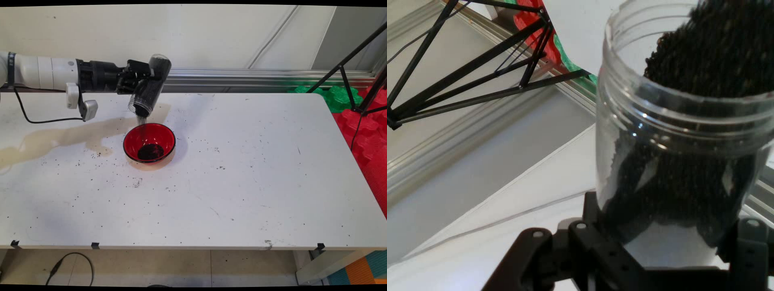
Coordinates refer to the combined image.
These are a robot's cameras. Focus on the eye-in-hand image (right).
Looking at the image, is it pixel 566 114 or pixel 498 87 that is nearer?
pixel 566 114

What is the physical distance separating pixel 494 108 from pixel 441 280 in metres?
0.502

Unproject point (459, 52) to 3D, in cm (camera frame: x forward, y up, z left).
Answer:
(135.9, 34.0, 44.6)

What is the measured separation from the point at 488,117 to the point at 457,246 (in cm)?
40.4

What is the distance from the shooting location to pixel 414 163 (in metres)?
0.969

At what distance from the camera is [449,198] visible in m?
0.899

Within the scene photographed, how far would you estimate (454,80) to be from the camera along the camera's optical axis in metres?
0.829

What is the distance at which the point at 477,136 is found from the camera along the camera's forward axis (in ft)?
3.419

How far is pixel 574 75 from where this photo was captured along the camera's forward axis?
2.694ft

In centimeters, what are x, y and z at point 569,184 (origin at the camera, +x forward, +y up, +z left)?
(82.8, -8.9, 2.6)

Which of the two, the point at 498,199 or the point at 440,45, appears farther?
the point at 440,45

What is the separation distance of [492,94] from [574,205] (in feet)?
0.967

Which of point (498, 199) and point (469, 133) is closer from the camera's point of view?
point (498, 199)

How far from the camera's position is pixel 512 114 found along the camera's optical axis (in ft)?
3.568

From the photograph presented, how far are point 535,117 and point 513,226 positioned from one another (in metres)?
0.376

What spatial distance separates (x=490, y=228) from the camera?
2.627 feet

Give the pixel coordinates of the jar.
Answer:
[683, 121]

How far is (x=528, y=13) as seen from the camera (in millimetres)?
1070
